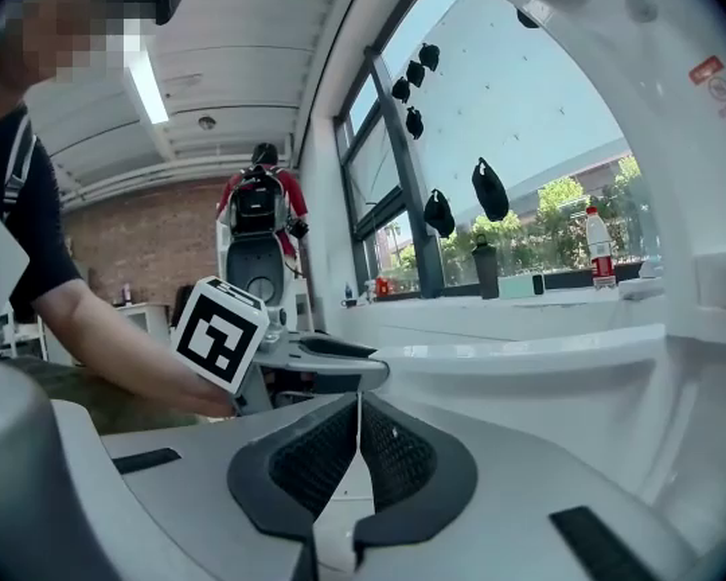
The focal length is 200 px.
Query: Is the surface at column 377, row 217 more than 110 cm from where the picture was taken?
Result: Yes.
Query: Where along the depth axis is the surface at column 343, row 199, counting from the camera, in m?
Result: 1.978 m.
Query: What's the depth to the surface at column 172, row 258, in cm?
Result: 212.8 cm.
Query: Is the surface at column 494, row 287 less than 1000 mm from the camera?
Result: Yes.
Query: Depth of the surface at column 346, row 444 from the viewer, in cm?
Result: 9.1 cm.
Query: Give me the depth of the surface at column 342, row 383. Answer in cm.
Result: 16.5 cm.
